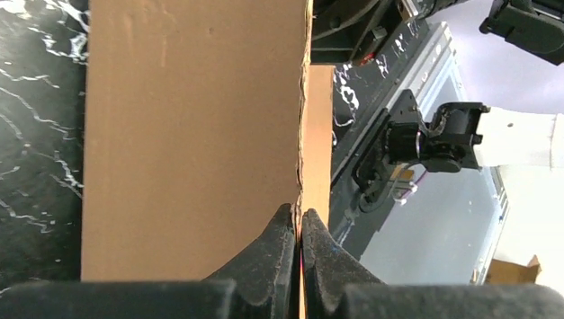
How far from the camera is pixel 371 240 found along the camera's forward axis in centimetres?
58.3

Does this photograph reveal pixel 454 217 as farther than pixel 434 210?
Yes

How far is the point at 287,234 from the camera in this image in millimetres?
111

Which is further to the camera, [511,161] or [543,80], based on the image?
[543,80]

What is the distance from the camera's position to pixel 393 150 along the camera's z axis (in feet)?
1.893

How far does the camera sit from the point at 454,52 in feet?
2.474

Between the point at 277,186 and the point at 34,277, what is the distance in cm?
24.0

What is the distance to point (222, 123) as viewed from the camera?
0.178 metres

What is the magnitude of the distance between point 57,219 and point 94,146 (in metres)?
0.074

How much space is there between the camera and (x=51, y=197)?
298 millimetres

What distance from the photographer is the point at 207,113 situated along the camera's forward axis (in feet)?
0.609

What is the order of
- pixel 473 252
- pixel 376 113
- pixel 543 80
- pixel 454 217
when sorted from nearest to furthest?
pixel 376 113
pixel 543 80
pixel 454 217
pixel 473 252

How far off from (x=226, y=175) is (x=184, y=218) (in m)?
0.037

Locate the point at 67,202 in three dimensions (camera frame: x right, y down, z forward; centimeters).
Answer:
(-16.4, 3.3, 30.5)

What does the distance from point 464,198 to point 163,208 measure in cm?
76.4

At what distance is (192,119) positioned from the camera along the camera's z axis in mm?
193

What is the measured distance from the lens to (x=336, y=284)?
75 millimetres

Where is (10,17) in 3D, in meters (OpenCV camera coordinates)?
(-0.188, -0.098, 0.280)

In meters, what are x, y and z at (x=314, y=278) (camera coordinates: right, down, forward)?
(0.007, 0.024, 0.079)

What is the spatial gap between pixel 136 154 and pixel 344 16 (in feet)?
0.540

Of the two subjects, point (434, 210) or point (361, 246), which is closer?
point (361, 246)

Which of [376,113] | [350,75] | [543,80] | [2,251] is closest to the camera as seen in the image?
[2,251]

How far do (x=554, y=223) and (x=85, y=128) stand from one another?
2.309m
